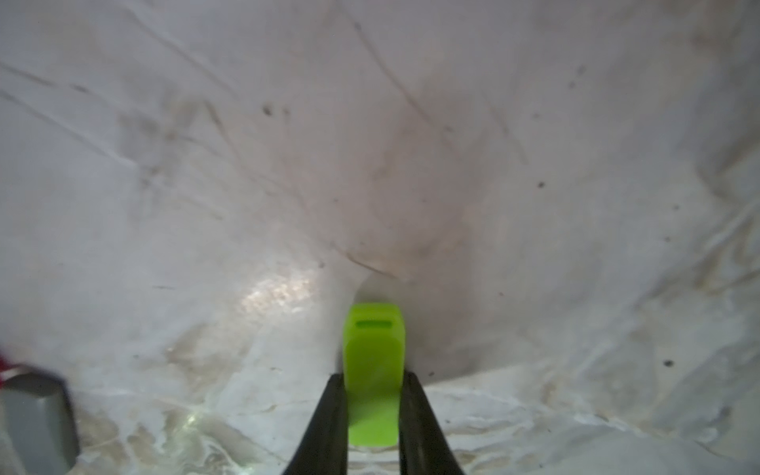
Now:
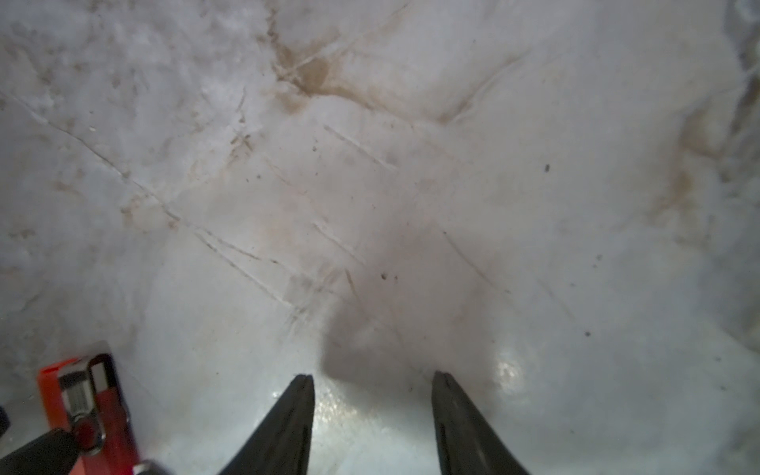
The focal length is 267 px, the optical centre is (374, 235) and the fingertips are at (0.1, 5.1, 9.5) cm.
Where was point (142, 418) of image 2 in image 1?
out of view
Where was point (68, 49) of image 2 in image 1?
out of view
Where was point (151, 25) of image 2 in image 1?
out of view
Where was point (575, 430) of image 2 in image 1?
[504, 293]
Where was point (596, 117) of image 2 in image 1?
out of view
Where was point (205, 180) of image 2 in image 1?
out of view
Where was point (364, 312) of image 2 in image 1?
[247, 168]
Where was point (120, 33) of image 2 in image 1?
out of view
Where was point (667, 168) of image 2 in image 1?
out of view
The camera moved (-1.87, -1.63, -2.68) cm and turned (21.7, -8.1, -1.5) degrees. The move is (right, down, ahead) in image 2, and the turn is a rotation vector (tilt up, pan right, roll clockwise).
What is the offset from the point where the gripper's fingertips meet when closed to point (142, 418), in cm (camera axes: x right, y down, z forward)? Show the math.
In image 1: out of view, so can't triangulate
Depth by eye ~ 12.1 cm
Right of the camera ~ -10.6 cm
Down from the camera ~ 7.8 cm
From the fingertips = (right, down, depth) - fingertips = (-10.6, 7.8, 12.1) - (0.1, 5.1, 9.5) = (-10.7, 2.7, 2.6) cm
Is that point where the fingertips would close? no
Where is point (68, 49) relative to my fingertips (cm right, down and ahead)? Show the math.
In image 1: out of view, so can't triangulate
Depth by eye ~ 11.8 cm
Right of the camera ~ -13.6 cm
Down from the camera ~ -7.7 cm
From the fingertips = (right, down, depth) - fingertips = (-13.6, -7.7, 11.8) - (0.1, 5.1, 9.5) = (-13.7, -12.8, 2.3) cm
Is that point where the fingertips would close? no
